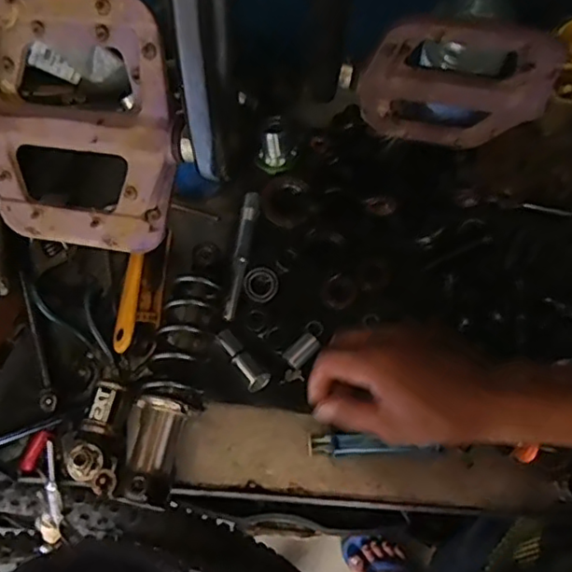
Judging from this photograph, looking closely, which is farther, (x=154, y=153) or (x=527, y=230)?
(x=527, y=230)

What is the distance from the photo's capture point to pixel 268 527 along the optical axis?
79.9cm

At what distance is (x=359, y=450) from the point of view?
0.51 meters

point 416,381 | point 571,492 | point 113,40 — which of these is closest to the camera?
point 113,40

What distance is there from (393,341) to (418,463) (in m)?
0.15

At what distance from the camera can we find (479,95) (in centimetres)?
33.2

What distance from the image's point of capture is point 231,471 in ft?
1.72

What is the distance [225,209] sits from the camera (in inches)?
23.86

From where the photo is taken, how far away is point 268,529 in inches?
31.36

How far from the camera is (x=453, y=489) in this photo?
511 millimetres

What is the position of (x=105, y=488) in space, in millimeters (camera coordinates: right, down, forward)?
(-137, 154, 453)

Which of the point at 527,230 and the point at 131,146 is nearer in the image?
the point at 131,146

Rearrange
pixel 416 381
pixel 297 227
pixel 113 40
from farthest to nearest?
pixel 297 227
pixel 416 381
pixel 113 40

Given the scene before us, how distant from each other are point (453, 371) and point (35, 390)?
0.35 m

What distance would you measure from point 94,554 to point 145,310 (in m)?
0.27

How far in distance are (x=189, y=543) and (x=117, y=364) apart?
31.9cm

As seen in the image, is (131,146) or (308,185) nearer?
(131,146)

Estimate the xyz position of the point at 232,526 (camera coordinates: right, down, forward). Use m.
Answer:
(-0.070, 0.314, 0.787)

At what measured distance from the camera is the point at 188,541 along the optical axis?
742 millimetres

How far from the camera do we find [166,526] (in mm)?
741

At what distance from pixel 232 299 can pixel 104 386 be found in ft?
0.47

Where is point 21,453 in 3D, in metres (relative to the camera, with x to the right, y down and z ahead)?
(-0.227, 0.144, 0.509)

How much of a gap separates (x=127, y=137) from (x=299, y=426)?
13.61 inches
